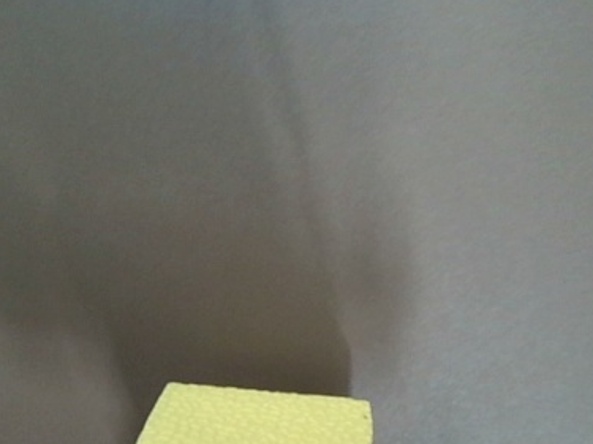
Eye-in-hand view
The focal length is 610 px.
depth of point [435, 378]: 0.19m
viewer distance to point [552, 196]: 0.18m
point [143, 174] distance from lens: 0.19m
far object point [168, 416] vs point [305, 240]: point [305, 240]
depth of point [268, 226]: 0.19m
